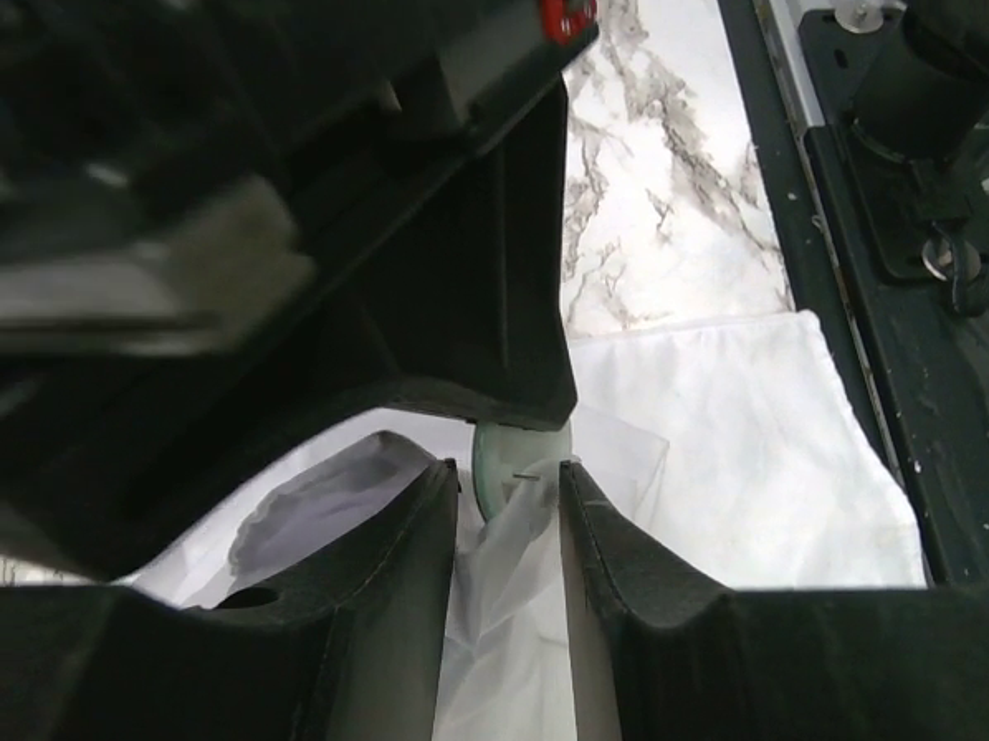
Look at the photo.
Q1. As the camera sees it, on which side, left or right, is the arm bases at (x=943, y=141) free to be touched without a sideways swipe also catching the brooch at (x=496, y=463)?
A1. Right.

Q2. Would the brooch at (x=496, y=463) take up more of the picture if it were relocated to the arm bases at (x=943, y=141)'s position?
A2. No.

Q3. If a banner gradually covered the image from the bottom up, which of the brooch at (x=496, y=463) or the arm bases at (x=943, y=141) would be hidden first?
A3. The brooch.

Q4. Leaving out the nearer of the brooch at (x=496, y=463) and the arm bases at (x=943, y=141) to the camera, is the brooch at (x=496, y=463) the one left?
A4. No.

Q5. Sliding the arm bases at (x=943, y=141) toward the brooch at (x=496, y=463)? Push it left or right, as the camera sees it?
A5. Left.

